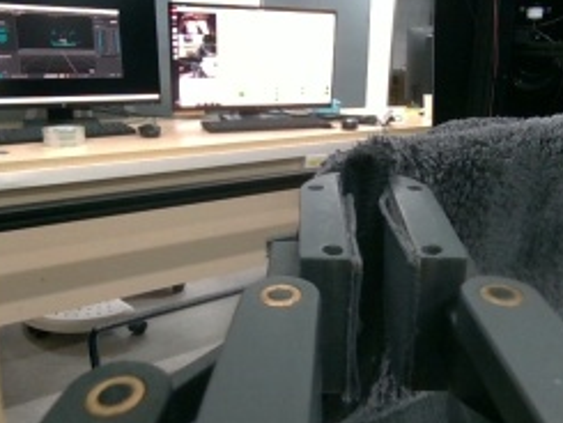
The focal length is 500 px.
how much farther is point (63, 235) compared to point (155, 201)
Answer in metres. Leave out the unit.
0.26
Identify the one closer to the camera: point (159, 21) or point (378, 60).
point (159, 21)
Which of point (19, 359) and point (228, 309) is at the front, depth-wise?
point (19, 359)
Calculate the distance from point (159, 21) to point (63, 235). Answer in metres. Leave out the unit.
0.82
Compute the depth of point (212, 309) in camera coordinates. Answer in metres. Leave out the unit.
1.97
